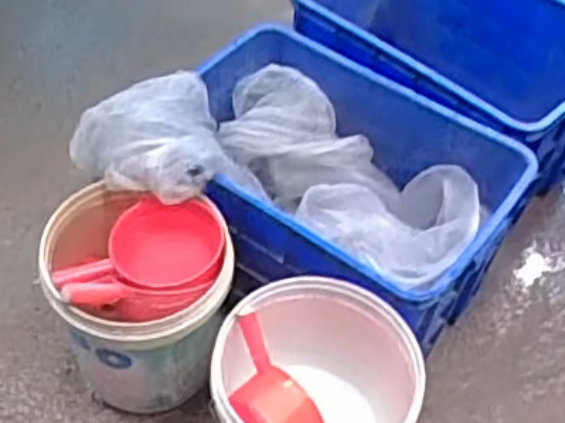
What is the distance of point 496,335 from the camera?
172.0 centimetres

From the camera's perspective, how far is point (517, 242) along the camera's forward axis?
1927 mm

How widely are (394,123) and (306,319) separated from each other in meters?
0.582

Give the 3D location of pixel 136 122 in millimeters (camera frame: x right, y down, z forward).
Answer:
(-258, -158, 1398)

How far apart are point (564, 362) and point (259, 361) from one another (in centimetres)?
76.1

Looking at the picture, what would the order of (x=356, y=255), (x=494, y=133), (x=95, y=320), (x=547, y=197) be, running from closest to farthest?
(x=95, y=320) → (x=356, y=255) → (x=494, y=133) → (x=547, y=197)

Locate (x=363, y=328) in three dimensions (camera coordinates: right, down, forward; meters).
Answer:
(0.130, 0.190, 1.302)

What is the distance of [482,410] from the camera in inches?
62.56

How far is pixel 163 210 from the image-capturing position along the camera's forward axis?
1.393m

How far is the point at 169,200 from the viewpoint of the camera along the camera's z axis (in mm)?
1357

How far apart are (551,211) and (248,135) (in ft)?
2.810

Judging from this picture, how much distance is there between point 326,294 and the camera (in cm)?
130.0

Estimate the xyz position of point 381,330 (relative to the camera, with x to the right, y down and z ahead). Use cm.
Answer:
(15.9, 19.3, 130.4)

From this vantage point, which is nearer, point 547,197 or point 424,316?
point 424,316

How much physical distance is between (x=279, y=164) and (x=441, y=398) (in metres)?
0.556

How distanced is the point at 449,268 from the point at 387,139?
0.422m

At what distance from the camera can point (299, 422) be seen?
1179 millimetres

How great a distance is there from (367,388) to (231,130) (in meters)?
0.595

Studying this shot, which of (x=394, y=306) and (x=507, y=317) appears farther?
(x=507, y=317)

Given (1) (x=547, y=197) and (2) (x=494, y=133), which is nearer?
(2) (x=494, y=133)

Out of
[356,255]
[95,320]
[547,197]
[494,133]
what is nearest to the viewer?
[95,320]

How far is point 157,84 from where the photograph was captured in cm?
151.4

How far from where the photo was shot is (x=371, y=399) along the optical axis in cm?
127.8
